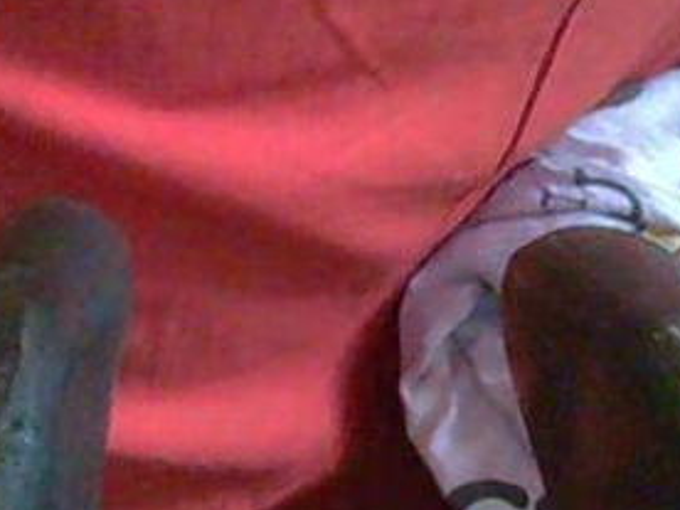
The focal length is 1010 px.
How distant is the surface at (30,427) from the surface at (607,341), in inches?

It comes to 2 inches.

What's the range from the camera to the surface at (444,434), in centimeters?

Roughly 45 centimeters from the viewpoint.

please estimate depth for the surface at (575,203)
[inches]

About 19 inches from the camera.

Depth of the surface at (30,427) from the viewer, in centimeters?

That's 6 centimeters.

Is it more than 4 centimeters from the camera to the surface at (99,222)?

Yes

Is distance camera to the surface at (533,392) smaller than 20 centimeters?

Yes

